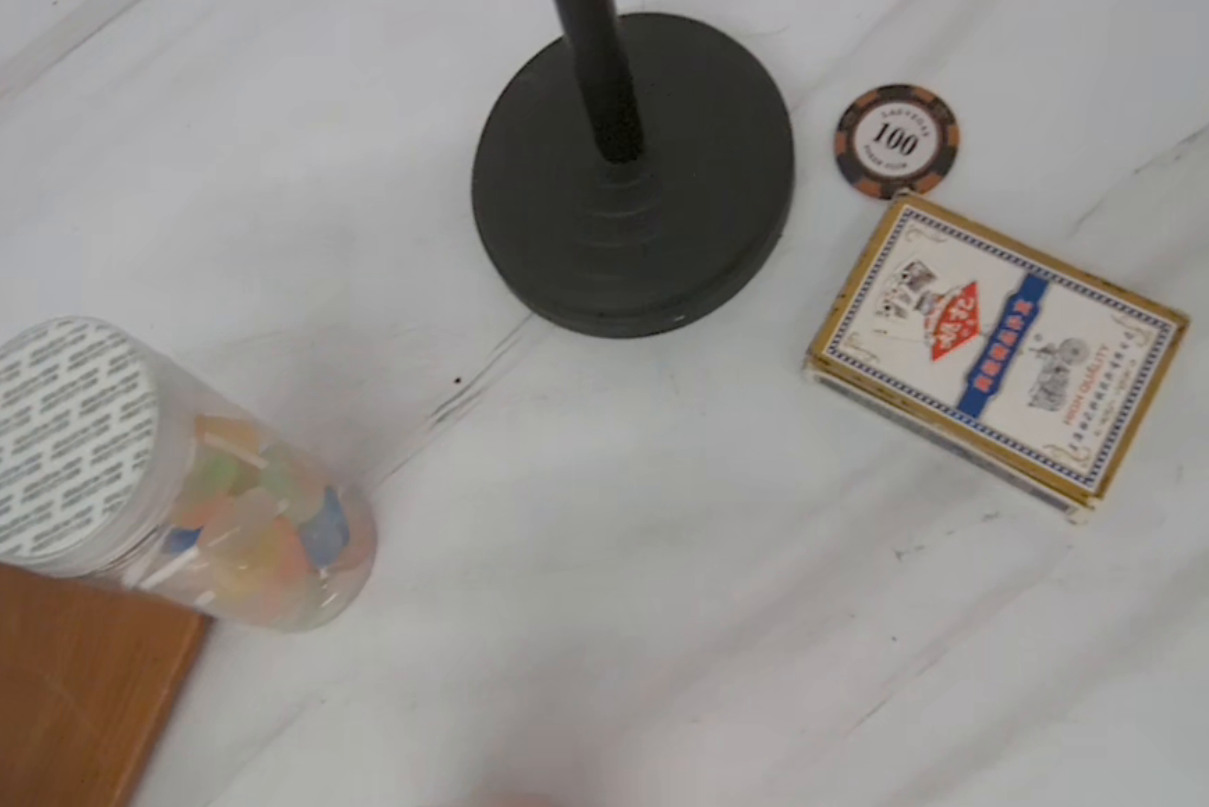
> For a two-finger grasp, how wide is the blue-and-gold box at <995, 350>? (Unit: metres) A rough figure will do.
Approx. 0.06 metres.
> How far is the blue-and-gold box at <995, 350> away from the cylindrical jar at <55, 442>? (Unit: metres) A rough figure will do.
Approx. 0.24 metres.
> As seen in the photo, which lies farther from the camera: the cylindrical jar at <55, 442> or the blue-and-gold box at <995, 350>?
The blue-and-gold box.
